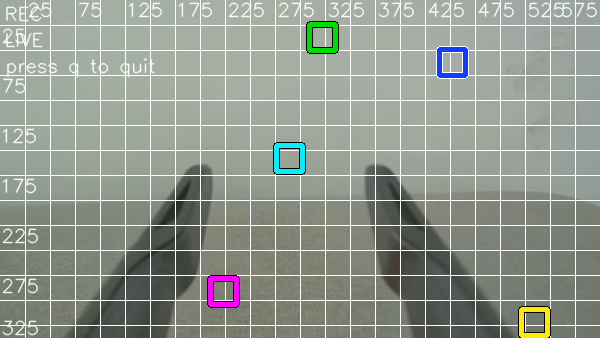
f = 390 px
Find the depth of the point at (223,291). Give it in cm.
33.5
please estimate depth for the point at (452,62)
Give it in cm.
59.9
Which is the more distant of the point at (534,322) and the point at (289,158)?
point at (289,158)
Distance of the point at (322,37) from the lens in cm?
59.2
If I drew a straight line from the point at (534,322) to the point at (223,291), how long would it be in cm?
24.4
